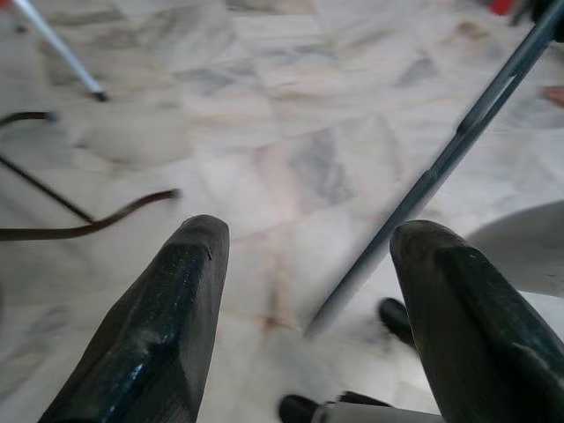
**Camera distance of the point at (71, 266), in cm? Round it. Say it as you would aloud.**
eighty-nine centimetres

**Give me the depth of the point at (409, 243). Report lengths in cm. Round it. Say it as you would aloud.**
nine centimetres

**How far away does the point at (469, 193) sit from the point where this was shot, in cm? Round it. Say it as you would aloud.**
ninety-seven centimetres

**Check whether the distance from the camera to the point at (301, 156) is below 180 centimetres.**
yes

**Give the 3D distance separating the point at (196, 171) and the point at (71, 266). Report lengths in cm. Round it. Say it as you would aloud.**
thirty-nine centimetres

**Estimate the camera's range to the point at (176, 187). Report lengths in cm. Round it. Say it as you would aloud.**
ninety-five centimetres

